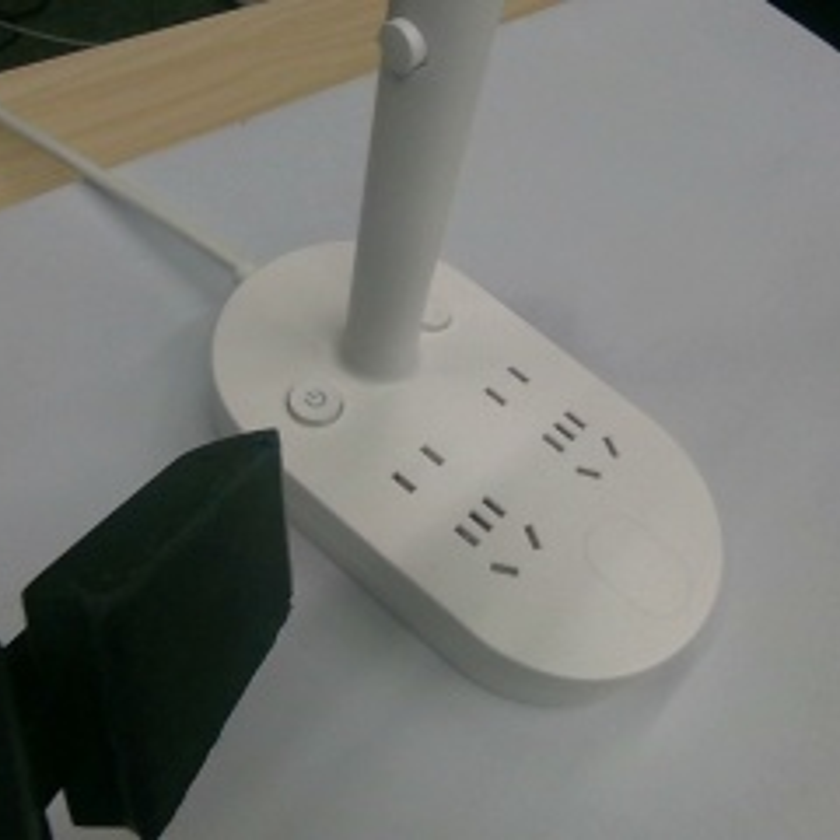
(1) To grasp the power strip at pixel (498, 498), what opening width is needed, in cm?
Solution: To grasp the power strip at pixel (498, 498), the gripper must open about 10.0 centimetres.
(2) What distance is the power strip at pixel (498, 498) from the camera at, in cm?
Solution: The distance from the camera to the power strip at pixel (498, 498) is 22.6 centimetres.
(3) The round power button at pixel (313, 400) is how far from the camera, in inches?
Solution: The round power button at pixel (313, 400) lies at roughly 8.8 inches from the camera.
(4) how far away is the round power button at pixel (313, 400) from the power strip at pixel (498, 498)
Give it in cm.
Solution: The segment joining the power strip at pixel (498, 498) and the round power button at pixel (313, 400) has a length of 6.2 centimetres.
